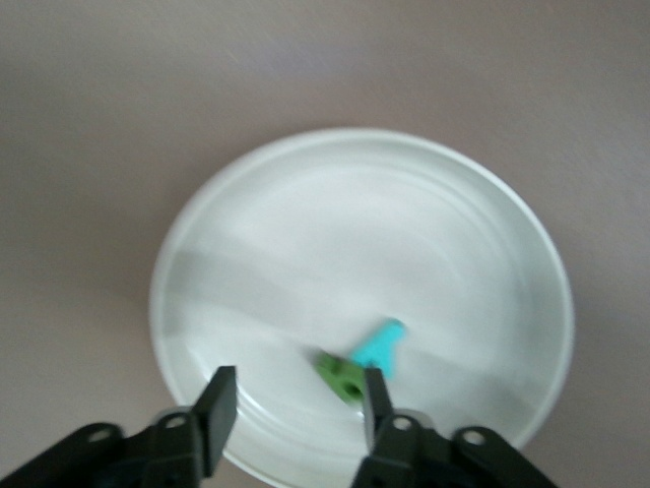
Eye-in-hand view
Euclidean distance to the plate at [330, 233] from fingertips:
3 inches
